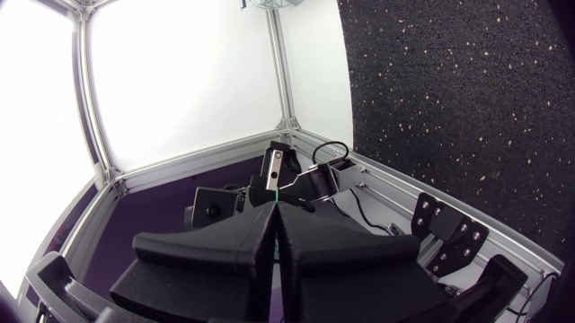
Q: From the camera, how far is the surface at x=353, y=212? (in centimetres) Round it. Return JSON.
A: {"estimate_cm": 58}
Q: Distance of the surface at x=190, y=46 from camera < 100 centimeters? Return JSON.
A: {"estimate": true}
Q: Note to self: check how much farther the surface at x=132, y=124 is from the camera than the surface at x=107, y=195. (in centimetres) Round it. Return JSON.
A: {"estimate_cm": 10}
